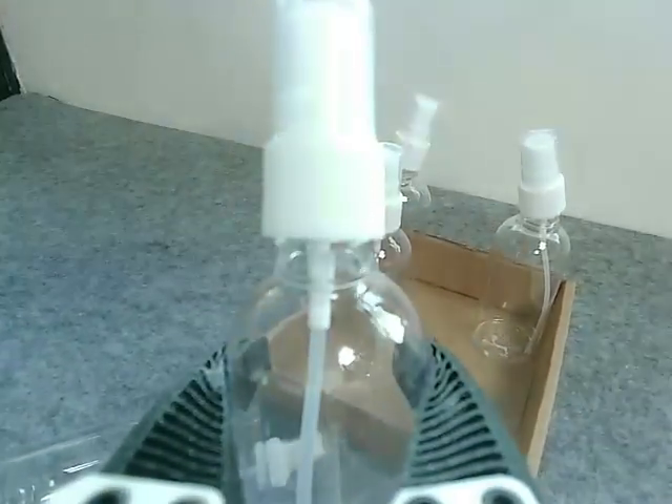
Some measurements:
distance from camera to pixel (436, 403)?
Answer: 97mm
Along the viewing direction, how far away is the cardboard box at (547, 369)?
Answer: 253mm
Pixel (654, 57) — depth?
Answer: 359mm
How far away from the viewer does pixel (422, 117) sit?
Answer: 264mm
By how much does the camera's distance to pixel (161, 114) exceed its distance to pixel (42, 477)?
Answer: 343mm
Say how much deeper pixel (254, 153) sits than pixel (403, 69).
Answer: 89mm
Taking depth into account, what's the distance between pixel (42, 477) and the cardboard box at (547, 369)?
Answer: 265mm
What's the spatial distance between pixel (254, 153) and pixel (436, 403)?
Answer: 469mm
